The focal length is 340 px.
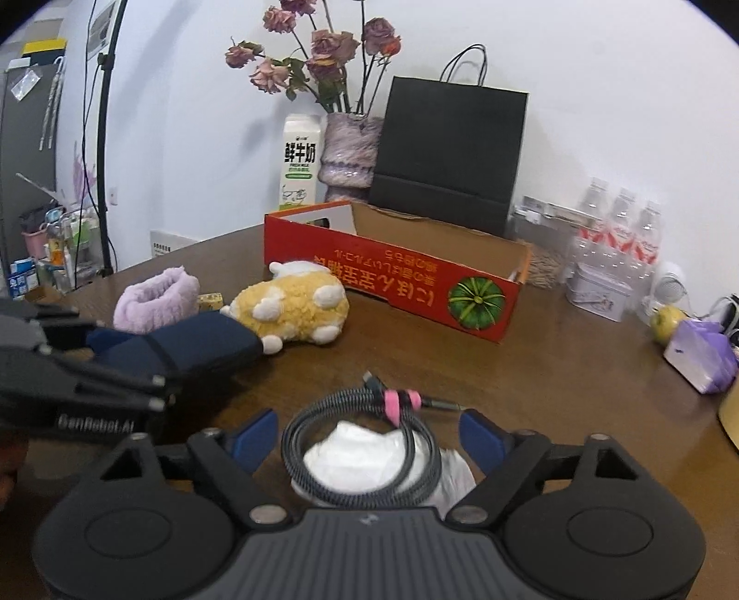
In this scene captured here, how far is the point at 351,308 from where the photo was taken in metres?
0.37

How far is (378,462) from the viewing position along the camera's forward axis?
0.19 m

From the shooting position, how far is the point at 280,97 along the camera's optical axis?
2.287ft

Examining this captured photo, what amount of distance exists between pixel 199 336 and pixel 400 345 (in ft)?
0.59

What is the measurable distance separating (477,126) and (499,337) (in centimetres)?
37.1

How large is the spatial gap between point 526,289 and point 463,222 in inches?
6.11

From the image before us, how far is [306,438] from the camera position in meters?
0.20

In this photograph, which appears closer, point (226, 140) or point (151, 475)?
point (151, 475)

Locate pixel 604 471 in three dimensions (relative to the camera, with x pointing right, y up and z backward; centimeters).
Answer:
(6.4, -3.8, -7.3)

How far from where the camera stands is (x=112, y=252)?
1.34 m

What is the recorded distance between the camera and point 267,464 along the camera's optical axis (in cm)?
18.5

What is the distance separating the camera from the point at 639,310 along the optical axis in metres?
0.52

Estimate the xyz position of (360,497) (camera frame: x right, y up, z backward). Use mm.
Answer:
(-5, -79, -153)

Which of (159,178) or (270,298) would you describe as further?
(159,178)

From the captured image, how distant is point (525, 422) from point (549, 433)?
0.071 feet

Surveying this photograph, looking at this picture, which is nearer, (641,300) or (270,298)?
(270,298)

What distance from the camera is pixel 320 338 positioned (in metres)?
0.29
